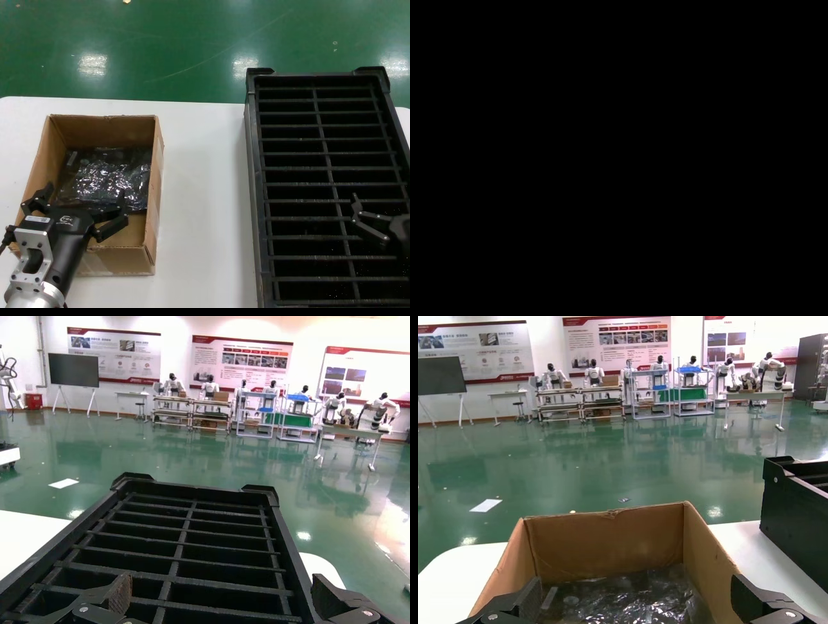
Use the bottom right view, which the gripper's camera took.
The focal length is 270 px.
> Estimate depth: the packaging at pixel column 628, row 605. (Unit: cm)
About 37.0 centimetres
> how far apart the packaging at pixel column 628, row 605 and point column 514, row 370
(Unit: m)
About 7.032 metres
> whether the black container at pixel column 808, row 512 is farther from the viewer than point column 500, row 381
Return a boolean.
False
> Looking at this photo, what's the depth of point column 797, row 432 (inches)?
About 168.4 inches
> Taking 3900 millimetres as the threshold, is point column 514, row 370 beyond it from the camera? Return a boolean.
True
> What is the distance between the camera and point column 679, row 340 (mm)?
About 6569 millimetres
